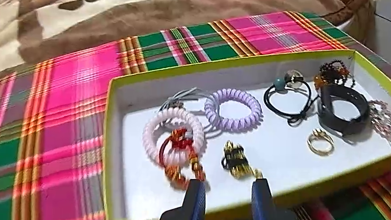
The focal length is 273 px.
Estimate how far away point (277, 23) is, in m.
0.426
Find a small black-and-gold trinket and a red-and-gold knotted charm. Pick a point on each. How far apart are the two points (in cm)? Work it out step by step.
Small black-and-gold trinket: pixel (236, 161), depth: about 20.4 cm
Red-and-gold knotted charm: pixel (181, 161), depth: about 20.5 cm
Gap in the image plane: about 4.2 cm
Depth gap = 20.5 - 20.4 = 0.1 cm
Straight-line distance = sqrt(gap in the image plane^2 + depth gap^2) = sqrt(4.2^2 + 0.1^2) = 4.2 cm
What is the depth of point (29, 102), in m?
0.260
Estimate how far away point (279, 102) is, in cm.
26.9
